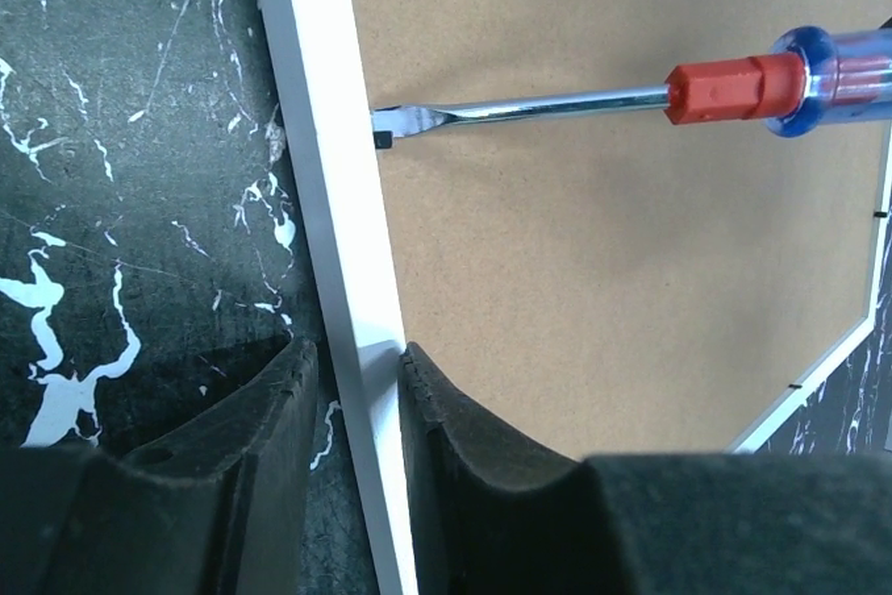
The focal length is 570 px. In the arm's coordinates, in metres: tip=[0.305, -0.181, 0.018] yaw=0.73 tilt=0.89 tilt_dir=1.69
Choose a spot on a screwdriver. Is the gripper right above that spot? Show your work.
Screwdriver: pixel (832, 78)
Where the gripper would land: (354, 352)
Offset right in the picture ~ 0.074 m
Offset up in the picture ~ 0.066 m
Picture right, in the arm's axes = (cos(yaw), sin(yaw)) = (cos(0.73), sin(0.73)) = (0.745, 0.667)
Picture up, in the arm's axes = (-sin(yaw), cos(yaw)) = (-0.667, 0.745)
Move = offset right * picture right + offset up * picture up = 0.074 * (0.745, 0.667) + 0.066 * (-0.667, 0.745) = (0.011, 0.099) m
Goal = tip + move = (0.305, -0.181) + (0.011, 0.099) = (0.316, -0.082) m
Length of the move = sqrt(0.011**2 + 0.099**2) = 0.100 m
Lined up (within 0.02 m)? 0.100 >= 0.02, so no
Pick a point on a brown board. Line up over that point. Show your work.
Brown board: pixel (634, 253)
Where the gripper would land: (354, 352)
Offset right in the picture ~ 0.131 m
Offset up in the picture ~ 0.016 m
Picture right, in the arm's axes = (cos(yaw), sin(yaw)) = (cos(0.73), sin(0.73)) = (0.745, 0.667)
Picture up, in the arm's axes = (-sin(yaw), cos(yaw)) = (-0.667, 0.745)
Move = offset right * picture right + offset up * picture up = 0.131 * (0.745, 0.667) + 0.016 * (-0.667, 0.745) = (0.087, 0.099) m
Goal = tip + move = (0.305, -0.181) + (0.087, 0.099) = (0.392, -0.082) m
Length of the move = sqrt(0.087**2 + 0.099**2) = 0.132 m
Lined up before the move (within 0.02 m)? 0.132 >= 0.02, so no
